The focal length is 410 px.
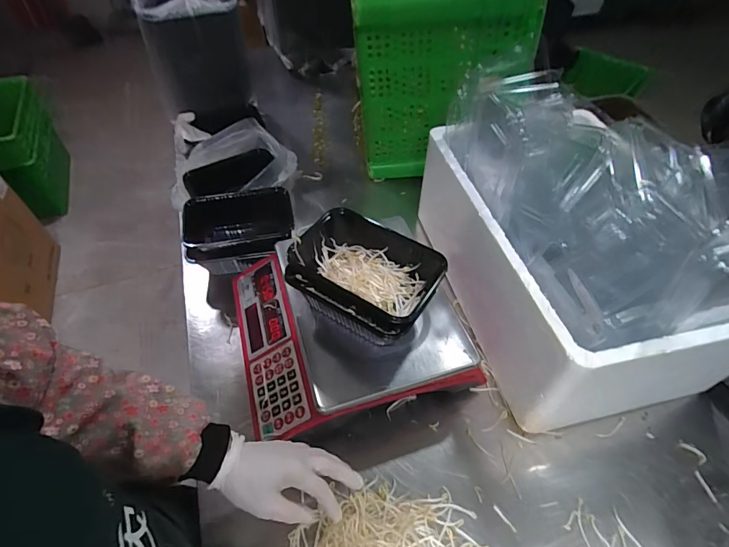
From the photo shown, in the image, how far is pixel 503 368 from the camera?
610mm

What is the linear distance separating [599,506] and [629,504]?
0.038 metres

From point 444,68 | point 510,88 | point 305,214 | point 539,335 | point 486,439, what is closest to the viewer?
point 539,335

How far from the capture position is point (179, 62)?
88.2cm

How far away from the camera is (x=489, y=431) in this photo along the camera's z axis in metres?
0.585

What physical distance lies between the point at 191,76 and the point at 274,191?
1.293 feet

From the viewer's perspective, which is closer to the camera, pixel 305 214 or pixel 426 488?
pixel 426 488

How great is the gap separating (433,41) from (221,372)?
26.02 inches

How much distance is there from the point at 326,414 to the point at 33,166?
78.05 inches

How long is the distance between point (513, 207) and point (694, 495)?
0.436 meters

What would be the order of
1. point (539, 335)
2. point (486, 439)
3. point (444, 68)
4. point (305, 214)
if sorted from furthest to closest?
point (305, 214), point (444, 68), point (486, 439), point (539, 335)

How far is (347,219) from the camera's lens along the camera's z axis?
1.886 ft

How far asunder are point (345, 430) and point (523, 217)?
0.395 metres

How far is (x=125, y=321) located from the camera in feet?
5.463

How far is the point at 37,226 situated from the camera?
168.4cm

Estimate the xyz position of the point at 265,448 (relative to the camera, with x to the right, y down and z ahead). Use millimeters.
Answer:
(-109, 194, 458)

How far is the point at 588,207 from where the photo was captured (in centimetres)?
50.8

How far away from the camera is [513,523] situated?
51.2cm

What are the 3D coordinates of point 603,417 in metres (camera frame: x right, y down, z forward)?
(0.339, 0.204, 0.588)

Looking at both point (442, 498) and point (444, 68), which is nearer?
point (442, 498)

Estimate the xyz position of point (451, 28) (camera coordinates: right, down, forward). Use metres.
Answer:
(0.148, -0.419, 0.709)

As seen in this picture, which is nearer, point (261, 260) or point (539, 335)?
point (539, 335)

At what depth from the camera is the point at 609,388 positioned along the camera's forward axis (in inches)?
19.53
